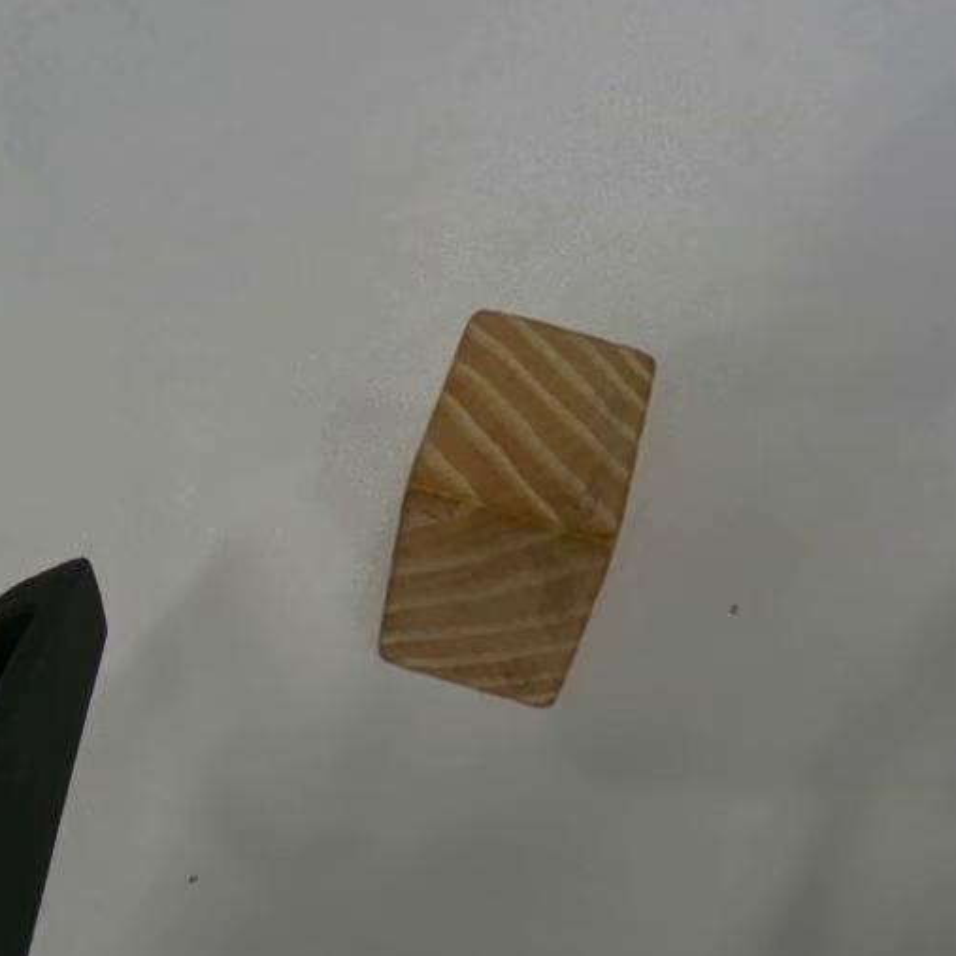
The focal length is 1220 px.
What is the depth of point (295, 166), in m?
0.16
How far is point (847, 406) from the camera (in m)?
0.16
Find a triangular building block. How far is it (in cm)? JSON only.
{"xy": [517, 506], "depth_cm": 13.7}
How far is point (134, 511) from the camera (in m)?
0.16
